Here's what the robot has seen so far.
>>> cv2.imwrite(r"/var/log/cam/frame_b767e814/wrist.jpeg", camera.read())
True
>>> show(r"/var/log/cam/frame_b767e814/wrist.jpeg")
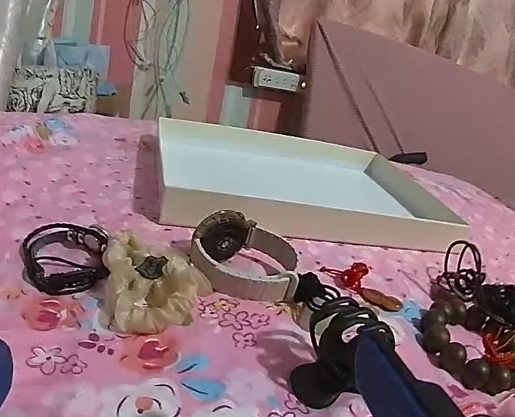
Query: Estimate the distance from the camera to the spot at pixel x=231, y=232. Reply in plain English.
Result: Looks like 293 mm.
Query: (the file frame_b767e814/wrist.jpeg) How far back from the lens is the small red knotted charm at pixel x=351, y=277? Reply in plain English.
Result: It's roughly 303 mm from the lens.
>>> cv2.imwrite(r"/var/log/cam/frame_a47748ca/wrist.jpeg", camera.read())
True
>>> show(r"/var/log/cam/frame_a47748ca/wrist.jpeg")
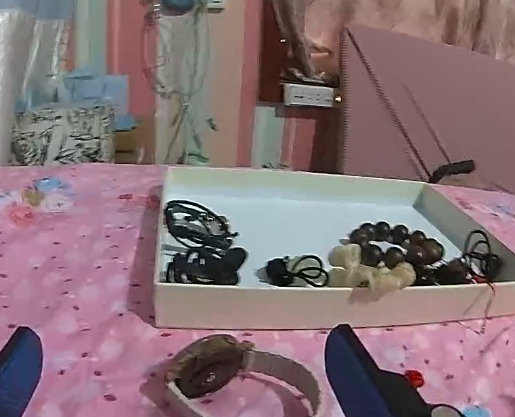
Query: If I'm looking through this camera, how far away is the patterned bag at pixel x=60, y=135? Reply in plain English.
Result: The patterned bag at pixel x=60, y=135 sits about 720 mm away.
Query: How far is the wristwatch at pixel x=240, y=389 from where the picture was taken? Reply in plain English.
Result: It's about 212 mm away.
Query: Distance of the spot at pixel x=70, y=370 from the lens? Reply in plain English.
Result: Around 202 mm.
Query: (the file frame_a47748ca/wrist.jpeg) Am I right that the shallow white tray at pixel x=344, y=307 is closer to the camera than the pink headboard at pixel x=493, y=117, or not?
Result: yes
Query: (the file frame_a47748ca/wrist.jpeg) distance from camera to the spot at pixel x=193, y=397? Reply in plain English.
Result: The spot at pixel x=193, y=397 sits about 199 mm away.
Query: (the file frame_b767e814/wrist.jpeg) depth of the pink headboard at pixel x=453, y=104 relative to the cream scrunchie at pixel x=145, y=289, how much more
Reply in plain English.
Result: Approximately 1166 mm.
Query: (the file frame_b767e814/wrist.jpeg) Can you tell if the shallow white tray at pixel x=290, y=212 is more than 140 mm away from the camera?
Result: yes
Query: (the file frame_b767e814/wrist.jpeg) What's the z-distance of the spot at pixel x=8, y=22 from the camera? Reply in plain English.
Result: Depth: 575 mm.
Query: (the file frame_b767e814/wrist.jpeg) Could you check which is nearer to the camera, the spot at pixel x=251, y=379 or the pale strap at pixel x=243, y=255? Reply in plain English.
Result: The closer one is the spot at pixel x=251, y=379.
